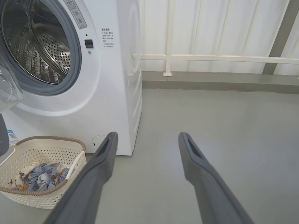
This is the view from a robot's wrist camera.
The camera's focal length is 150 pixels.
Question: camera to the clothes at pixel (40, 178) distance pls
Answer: 47.9 cm.

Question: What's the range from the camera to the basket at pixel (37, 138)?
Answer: 55.5 cm.

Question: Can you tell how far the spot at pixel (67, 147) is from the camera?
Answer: 57.0 cm.

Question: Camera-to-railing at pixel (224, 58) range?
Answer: 115.5 cm.

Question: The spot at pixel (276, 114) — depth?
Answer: 92.8 cm.

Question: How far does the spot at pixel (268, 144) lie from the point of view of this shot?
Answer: 72.1 cm.

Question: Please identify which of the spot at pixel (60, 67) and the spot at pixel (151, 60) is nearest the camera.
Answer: The spot at pixel (60, 67).

